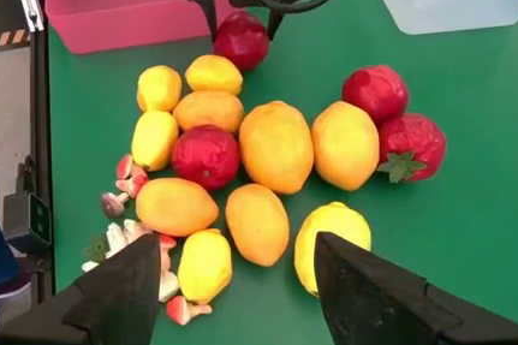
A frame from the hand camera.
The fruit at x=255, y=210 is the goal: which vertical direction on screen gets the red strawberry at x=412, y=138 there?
Down
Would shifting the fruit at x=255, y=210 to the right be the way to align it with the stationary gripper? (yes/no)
No
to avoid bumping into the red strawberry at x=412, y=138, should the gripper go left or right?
Left
